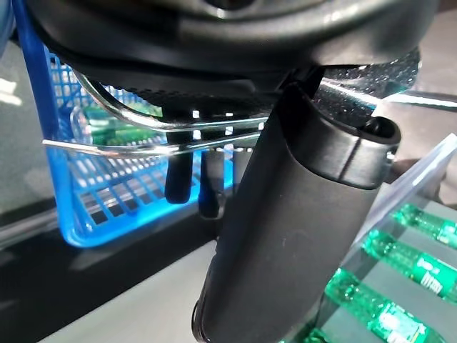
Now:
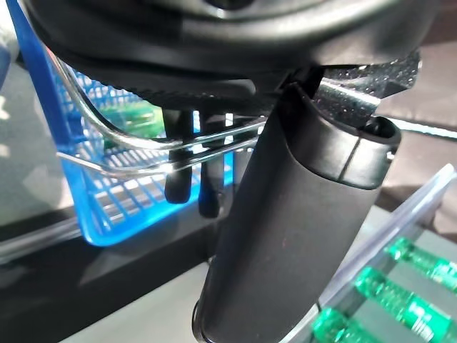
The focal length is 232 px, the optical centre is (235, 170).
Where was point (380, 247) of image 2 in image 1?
[385, 211]
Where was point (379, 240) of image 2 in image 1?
[384, 205]
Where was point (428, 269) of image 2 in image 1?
[434, 231]
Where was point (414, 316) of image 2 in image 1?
[422, 271]
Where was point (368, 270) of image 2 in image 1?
[375, 232]
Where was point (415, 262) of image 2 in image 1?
[421, 226]
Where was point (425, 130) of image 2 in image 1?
[429, 102]
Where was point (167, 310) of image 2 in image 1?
[179, 285]
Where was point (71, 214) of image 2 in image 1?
hidden
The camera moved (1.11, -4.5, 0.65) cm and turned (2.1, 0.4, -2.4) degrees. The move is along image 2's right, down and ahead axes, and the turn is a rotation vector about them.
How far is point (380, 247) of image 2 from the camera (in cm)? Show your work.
Match in image 1: (385, 211)
Lens distortion: small
Corrected for the turn = (385, 211) rotated by (-2.1, -0.4, 2.4) degrees = (382, 226)
Parallax in y = 226 - 247 = -21 px
Pixels from centre = 226 - 170 = 56 px
Depth = (focal length * move down - pixels from centre * move ahead) / parallax = (232 * (-4.5) - 56 * 0.65) / (-21) = (-1044 - 36.4) / (-21) = -1080.4 / (-21) = 51.4 cm
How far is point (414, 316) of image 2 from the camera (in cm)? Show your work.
Match in image 1: (422, 271)
Lens distortion: small
Corrected for the turn = (422, 271) rotated by (-2.1, -0.4, 2.4) degrees = (418, 289)
Parallax in y = 289 - 316 = -27 px
Pixels from centre = 289 - 170 = 119 px
Depth = (focal length * move down - pixels from centre * move ahead) / parallax = (232 * (-4.5) - 119 * 0.65) / (-27) = (-1044 - 77.35) / (-27) = -1121.35 / (-27) = 41.5 cm
